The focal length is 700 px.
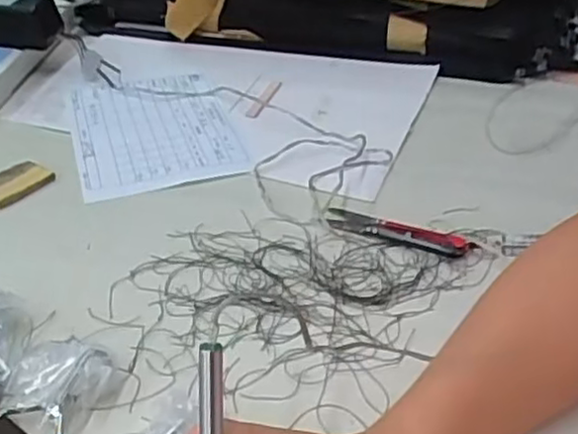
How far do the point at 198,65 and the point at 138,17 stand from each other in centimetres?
13.4

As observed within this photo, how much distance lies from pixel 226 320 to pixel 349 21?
39.3 centimetres

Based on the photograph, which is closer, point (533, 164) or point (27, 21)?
point (533, 164)

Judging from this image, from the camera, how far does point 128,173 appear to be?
22.26 inches

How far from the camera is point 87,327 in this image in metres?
0.428

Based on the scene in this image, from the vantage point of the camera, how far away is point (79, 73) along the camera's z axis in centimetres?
70.2

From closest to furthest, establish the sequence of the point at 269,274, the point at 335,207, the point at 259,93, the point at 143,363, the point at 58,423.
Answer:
1. the point at 58,423
2. the point at 143,363
3. the point at 269,274
4. the point at 335,207
5. the point at 259,93

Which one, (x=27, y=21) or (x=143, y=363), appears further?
(x=27, y=21)

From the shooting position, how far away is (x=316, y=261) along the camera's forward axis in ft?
1.555

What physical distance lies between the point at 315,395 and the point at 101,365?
4.65 inches

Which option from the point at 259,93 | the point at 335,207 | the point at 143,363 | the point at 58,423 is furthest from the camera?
the point at 259,93

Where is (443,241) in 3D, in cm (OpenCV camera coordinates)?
(10.5, 1.6, 48.0)

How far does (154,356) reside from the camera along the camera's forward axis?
0.409 metres

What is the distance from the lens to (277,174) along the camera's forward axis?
0.557 metres

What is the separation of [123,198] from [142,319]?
13.8cm

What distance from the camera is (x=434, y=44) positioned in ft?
2.296

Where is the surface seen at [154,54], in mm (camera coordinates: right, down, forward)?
(-143, -174, 745)

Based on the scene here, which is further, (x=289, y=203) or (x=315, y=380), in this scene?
(x=289, y=203)

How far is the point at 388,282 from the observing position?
0.453m

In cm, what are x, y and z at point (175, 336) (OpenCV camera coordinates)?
(-6.8, 7.2, 41.9)

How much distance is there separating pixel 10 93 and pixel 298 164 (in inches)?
12.13

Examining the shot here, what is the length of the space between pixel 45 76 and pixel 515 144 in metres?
0.462

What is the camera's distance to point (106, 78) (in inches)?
27.08
